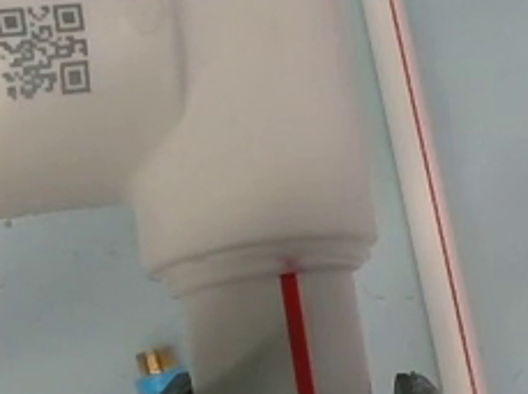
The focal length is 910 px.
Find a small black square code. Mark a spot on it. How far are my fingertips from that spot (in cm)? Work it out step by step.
Where the fingertips would meet: pixel (312, 389), depth ≈ 14.9 cm
Small black square code: pixel (40, 38), depth ≈ 11.4 cm
Ahead = object depth − fingertip depth = 11.4 − 14.9 = -3.5 cm
Right of the fingertips ≈ -3.4 cm
Down from the fingertips ≈ -4.9 cm
Total distance = √(ahead² + right² + down²) = √((-3.5)² + (-3.4)² + (-4.9)²) = 6.9 cm
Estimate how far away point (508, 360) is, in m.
0.56
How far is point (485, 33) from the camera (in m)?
0.59
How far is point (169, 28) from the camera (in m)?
0.12
